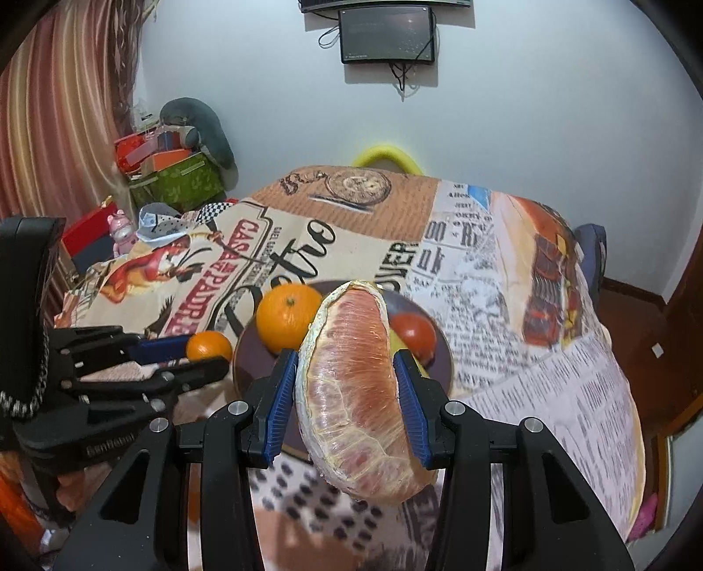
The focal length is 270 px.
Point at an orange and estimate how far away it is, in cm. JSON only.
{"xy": [286, 310], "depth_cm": 21.7}
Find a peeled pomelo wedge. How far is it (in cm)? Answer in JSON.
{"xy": [352, 429], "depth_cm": 9.4}
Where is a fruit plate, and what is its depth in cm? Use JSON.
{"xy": [255, 361], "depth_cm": 22.7}
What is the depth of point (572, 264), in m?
0.351
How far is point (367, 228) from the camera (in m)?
0.434
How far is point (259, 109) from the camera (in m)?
1.136
